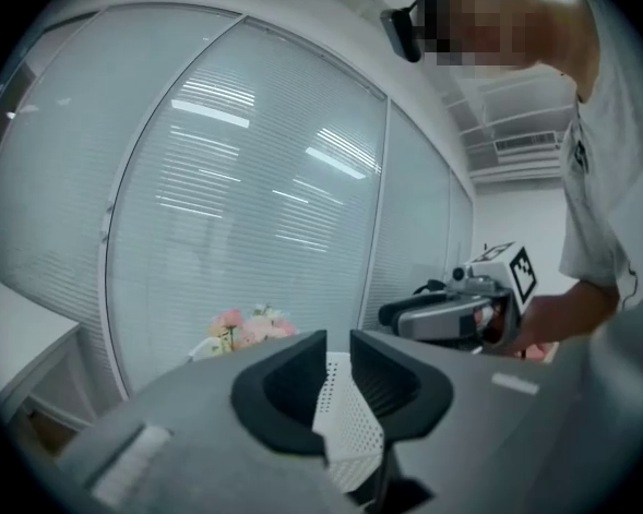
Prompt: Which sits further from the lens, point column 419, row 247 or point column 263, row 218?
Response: The more distant is point column 419, row 247.

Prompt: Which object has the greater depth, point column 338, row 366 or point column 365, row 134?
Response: It's point column 365, row 134.

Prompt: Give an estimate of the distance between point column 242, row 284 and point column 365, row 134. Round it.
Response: Straight line: 101 centimetres.

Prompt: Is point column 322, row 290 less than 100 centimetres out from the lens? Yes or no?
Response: yes

